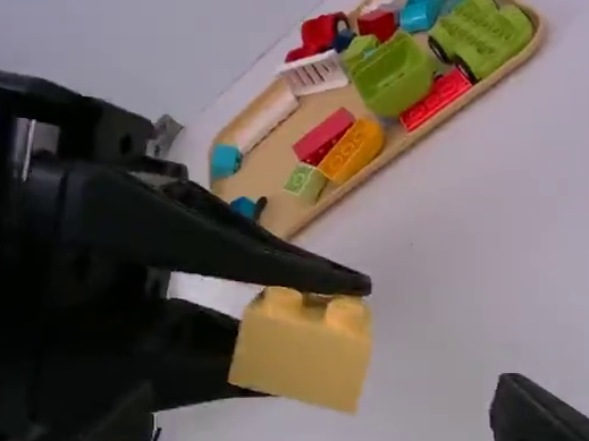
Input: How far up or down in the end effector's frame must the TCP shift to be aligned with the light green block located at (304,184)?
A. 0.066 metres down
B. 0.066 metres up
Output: A. 0.066 metres down
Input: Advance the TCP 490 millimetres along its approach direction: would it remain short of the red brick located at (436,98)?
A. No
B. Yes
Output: A. No
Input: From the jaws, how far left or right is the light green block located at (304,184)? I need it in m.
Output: 0.019 metres left
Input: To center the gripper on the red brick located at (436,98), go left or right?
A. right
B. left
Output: A. right
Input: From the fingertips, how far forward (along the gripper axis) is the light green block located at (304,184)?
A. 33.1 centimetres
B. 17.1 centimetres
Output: A. 33.1 centimetres
